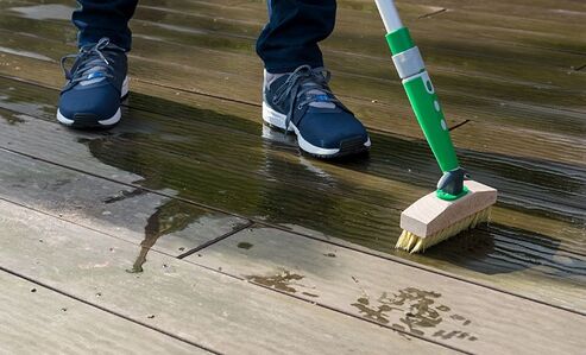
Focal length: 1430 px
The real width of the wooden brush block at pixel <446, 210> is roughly 0.07 m.
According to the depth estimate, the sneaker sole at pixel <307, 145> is 3.04 m from the camera.
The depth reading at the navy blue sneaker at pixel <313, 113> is 3.08 m.
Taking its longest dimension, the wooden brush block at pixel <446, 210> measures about 0.18 m.
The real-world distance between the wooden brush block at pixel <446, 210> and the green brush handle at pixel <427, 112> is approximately 0.19 m.
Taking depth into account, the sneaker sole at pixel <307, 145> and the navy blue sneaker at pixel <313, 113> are 0.08 m apart.
